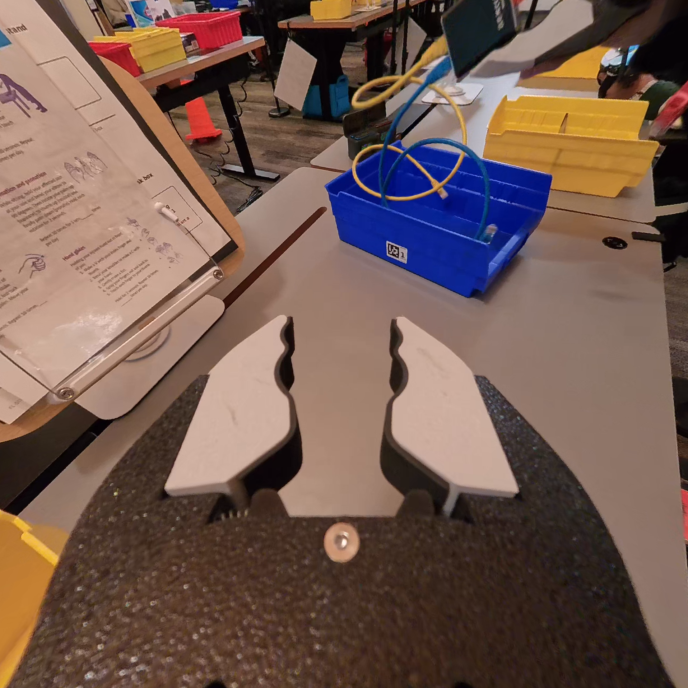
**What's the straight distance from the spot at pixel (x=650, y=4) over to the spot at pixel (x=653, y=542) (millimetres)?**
437 millimetres.

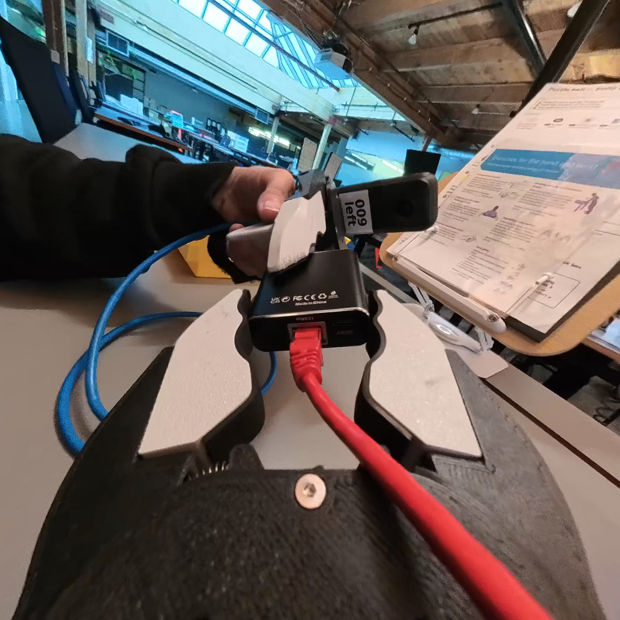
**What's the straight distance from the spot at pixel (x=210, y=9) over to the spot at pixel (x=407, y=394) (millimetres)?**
7409 millimetres.

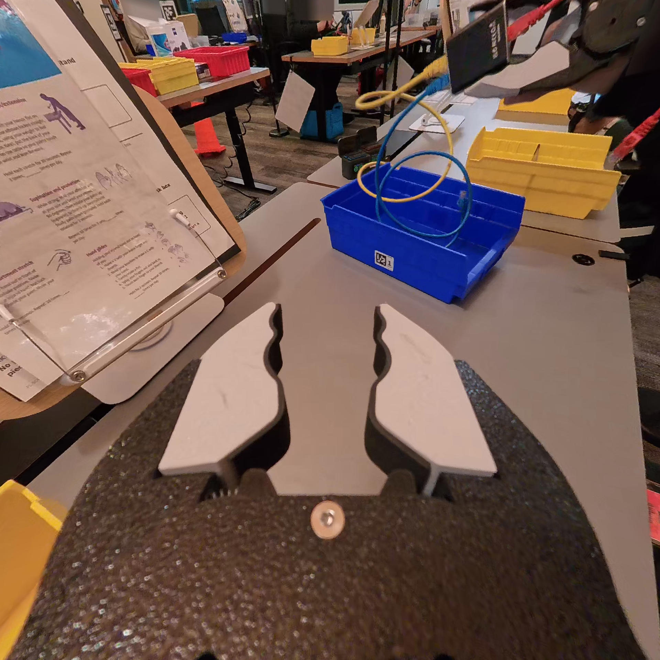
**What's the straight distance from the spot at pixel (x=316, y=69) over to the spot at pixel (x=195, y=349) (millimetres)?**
3383 millimetres.

